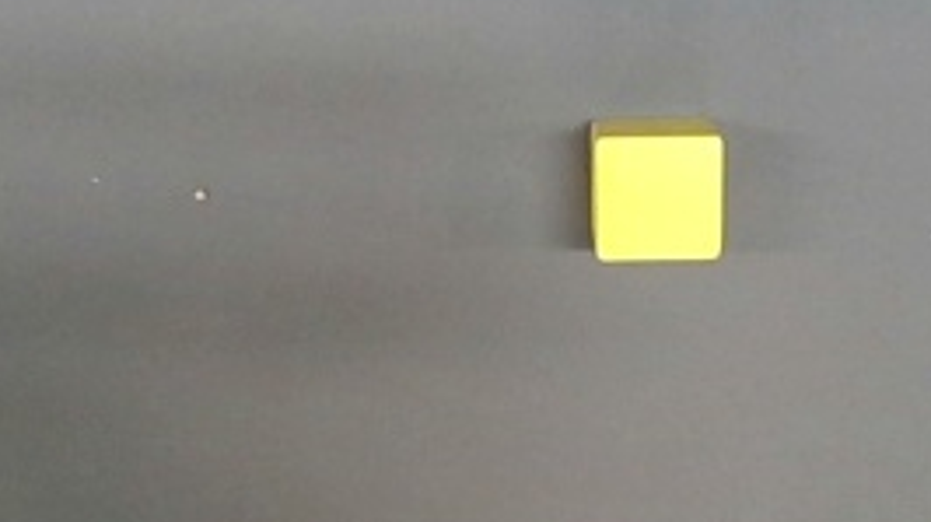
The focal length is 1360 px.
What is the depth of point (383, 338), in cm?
58.9
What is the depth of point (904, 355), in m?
0.590
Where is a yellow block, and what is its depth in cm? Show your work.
Location: (659, 166)
Endpoints: (658, 120), (658, 261)
Apparent size = 261 - 120 = 141 px
True size ≈ 5.5 cm
Distance = focal length × true size / apparent size = 1360 × 5.5 / 141 = 53.0 cm
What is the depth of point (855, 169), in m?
0.573
